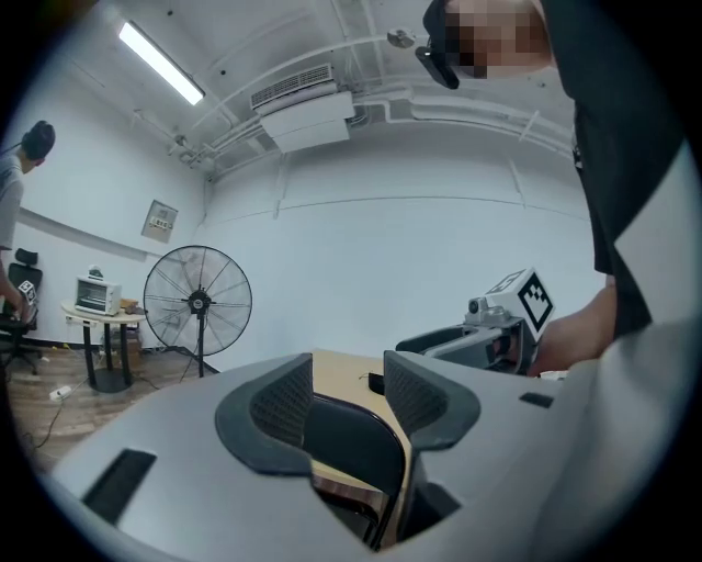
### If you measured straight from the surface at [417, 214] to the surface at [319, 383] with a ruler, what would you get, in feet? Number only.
4.9

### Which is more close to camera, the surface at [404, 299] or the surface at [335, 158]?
surface at [404, 299]

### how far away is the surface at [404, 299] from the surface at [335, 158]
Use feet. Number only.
5.8

